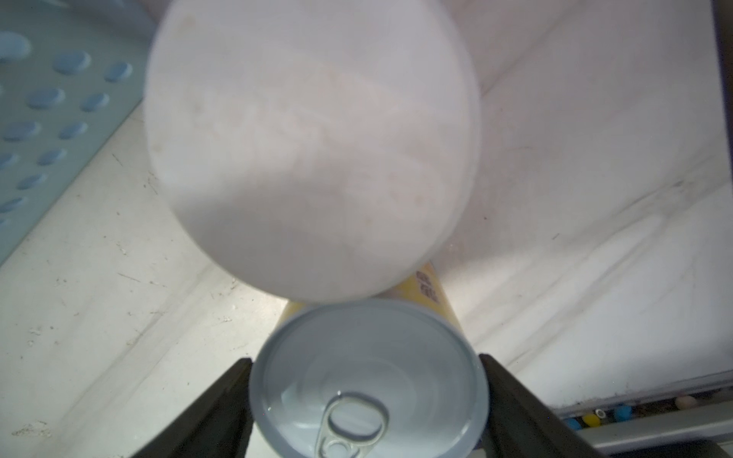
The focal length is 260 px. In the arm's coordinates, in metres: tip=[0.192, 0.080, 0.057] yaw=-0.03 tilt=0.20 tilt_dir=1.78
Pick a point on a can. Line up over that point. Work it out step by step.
Can: pixel (367, 379)
Going straight down, the gripper lands at: (363, 370)
Gap right in the picture ~ 0.002 m
Gap up in the picture ~ 0.009 m, after correcting for the viewing angle (in raw pixels, the point is below the landing spot)
Picture right, in the arm's axes = (cos(yaw), sin(yaw)) = (cos(-0.03), sin(-0.03)) = (1.000, -0.030)
Picture up, in the arm's axes = (-sin(yaw), cos(yaw)) = (0.030, 1.000)
Move = gap right * picture right + gap up * picture up = 0.002 * (1.000, -0.030) + 0.009 * (0.030, 1.000) = (0.002, 0.009) m
Target = tip + move = (0.192, 0.080) + (0.002, 0.009) = (0.194, 0.089) m
Length of the move = sqrt(0.002**2 + 0.009**2) = 0.009 m
Lined up before moving (within 0.02 m)? 0.009 < 0.02, so yes
